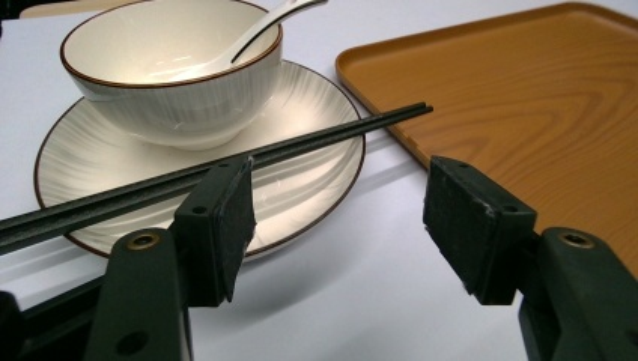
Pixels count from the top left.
Q: the wooden tray at 527,113 further from lens than the white bowl at 169,71
Yes or no?
A: Yes.
Q: Identify whichever of the white spoon at 274,18 and point 518,35 lies farther from the camera.
A: point 518,35
Q: Need to know if point 506,241 is further from the camera than point 167,166. Yes or no?
A: No.
Q: Camera distance of the white plate at 309,173? In cm, please. Digits only.
A: 20.3
Q: How far away from the viewer does point 417,312 sit? In cm, please. Digits only.
A: 16.0
